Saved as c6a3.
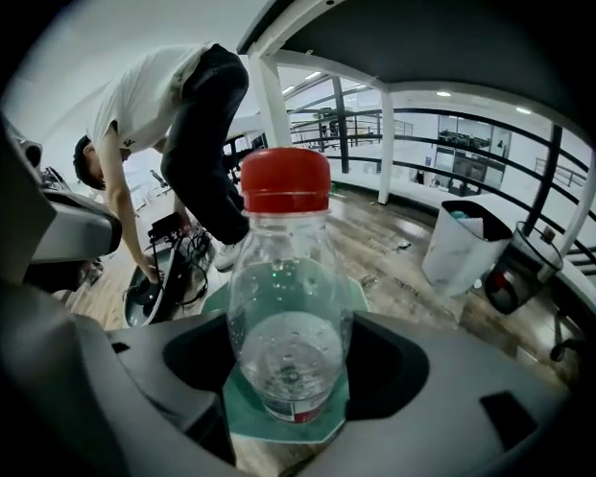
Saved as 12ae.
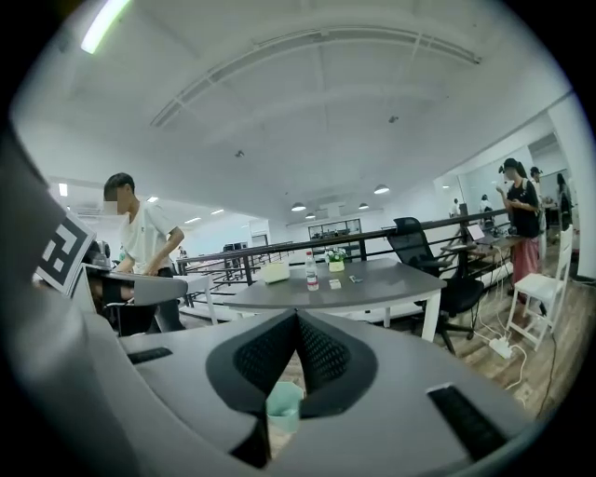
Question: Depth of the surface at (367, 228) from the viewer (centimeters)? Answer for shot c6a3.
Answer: Maybe 68.6 centimetres.

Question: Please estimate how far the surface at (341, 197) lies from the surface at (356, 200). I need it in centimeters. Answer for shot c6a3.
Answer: The distance is about 10.3 centimetres.

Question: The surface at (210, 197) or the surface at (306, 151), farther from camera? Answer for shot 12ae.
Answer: It's the surface at (306, 151).

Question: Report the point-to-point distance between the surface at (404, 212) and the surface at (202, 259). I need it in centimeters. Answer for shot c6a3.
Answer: That's roughly 116.4 centimetres.

